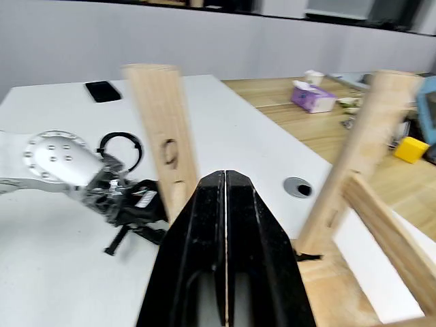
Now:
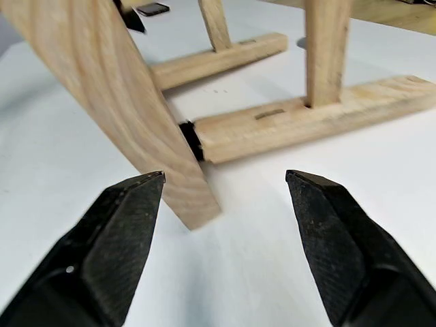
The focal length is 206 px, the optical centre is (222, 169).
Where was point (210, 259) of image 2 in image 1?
out of view
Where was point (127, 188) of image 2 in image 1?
on the gripper
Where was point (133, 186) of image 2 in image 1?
on the gripper
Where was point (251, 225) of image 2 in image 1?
out of view
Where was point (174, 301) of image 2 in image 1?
out of view
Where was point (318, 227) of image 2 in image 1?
on the gripper
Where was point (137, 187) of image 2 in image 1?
on the gripper
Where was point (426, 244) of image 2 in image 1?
out of view
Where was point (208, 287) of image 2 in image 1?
out of view
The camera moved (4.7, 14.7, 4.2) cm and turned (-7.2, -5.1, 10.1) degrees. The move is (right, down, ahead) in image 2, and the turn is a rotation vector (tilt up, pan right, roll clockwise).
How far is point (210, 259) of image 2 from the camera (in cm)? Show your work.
Match in image 1: out of view, so can't triangulate
Estimated depth ≈ 12.7 cm
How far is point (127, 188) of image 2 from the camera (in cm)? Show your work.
Match in image 1: it moves with the camera, so can't triangulate
Estimated depth ≈ 7.1 cm
